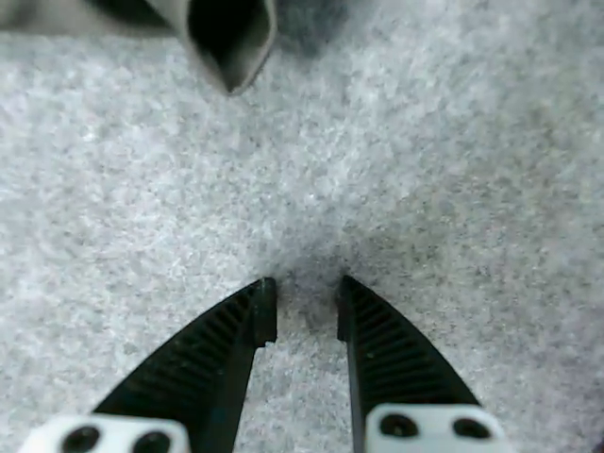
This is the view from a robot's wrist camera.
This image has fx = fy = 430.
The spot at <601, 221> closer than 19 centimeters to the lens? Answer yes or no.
yes

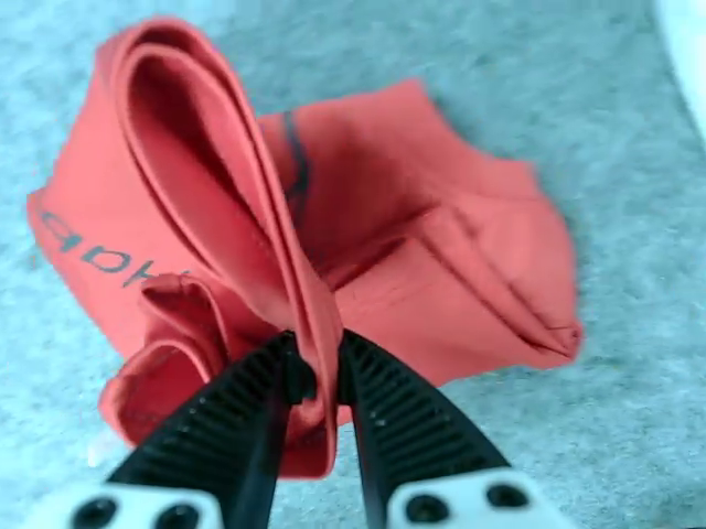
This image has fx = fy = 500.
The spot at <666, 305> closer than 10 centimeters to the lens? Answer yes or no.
no

